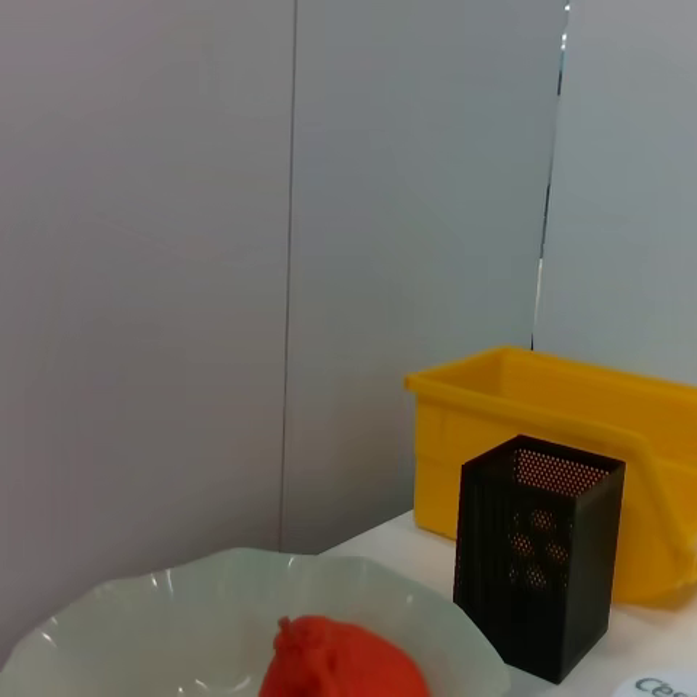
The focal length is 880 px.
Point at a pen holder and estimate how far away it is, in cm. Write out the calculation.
Location: (540, 501)
Endpoints: (522, 668), (546, 441)
Size in pixels = √((546 - 522)² + (668 - 441)²) = 228 px
Physical size ≈ 13.0 cm
Depth = focal length × physical size / size in pixels = 880 × 13.0 / 228 = 50.2 cm
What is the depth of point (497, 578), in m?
0.488
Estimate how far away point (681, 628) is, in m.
0.547
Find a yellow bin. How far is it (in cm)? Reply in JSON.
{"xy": [689, 478], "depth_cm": 64.4}
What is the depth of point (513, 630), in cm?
48.9
